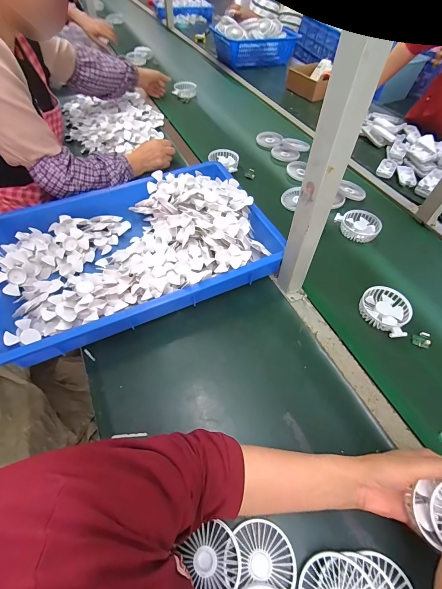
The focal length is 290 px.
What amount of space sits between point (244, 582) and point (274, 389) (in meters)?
0.246

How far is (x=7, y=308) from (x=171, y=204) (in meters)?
0.382

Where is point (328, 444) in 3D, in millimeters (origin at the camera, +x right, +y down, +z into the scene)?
(164, 230, 437)

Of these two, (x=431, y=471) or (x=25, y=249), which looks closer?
(x=431, y=471)

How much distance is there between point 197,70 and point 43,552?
168.4 centimetres

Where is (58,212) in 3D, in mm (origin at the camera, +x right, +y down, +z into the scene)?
(-380, -193, 670)

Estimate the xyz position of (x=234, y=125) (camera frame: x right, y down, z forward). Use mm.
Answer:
(48, -602, 1020)

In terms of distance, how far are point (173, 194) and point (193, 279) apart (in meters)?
0.256

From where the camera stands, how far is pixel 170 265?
55.6 cm

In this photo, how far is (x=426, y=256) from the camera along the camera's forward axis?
2.194 ft

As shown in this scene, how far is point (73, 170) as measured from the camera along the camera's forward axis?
674mm

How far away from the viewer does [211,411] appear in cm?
47.8

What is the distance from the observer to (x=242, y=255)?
569mm

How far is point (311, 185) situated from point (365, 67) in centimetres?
14.3

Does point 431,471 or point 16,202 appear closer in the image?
point 431,471

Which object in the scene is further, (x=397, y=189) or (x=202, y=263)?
(x=397, y=189)

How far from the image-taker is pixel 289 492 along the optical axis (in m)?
0.354

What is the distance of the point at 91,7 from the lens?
158.0 centimetres

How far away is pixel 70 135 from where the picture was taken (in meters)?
0.951

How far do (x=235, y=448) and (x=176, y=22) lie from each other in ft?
7.852

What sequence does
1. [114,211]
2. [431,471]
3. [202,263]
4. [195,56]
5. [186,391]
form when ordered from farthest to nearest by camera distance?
1. [195,56]
2. [114,211]
3. [202,263]
4. [186,391]
5. [431,471]

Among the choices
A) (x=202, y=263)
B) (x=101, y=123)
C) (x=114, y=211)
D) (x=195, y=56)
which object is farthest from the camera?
(x=195, y=56)

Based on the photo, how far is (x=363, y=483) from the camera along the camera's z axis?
0.333 m
